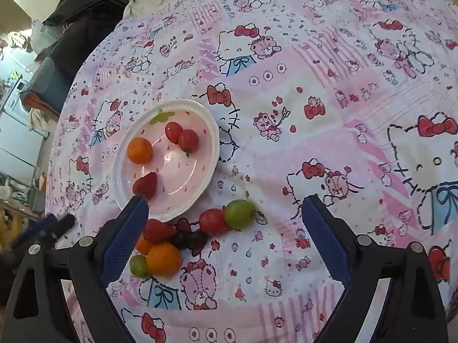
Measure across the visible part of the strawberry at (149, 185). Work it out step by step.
Physical span ≈ 3.2 cm
Edge pixels: (136, 180), (157, 188)
Span in pixels = √((157 − 136)² + (188 − 180)²) = 22 px
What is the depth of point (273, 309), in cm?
14.4
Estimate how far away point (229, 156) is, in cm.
26.0
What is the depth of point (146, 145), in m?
0.318
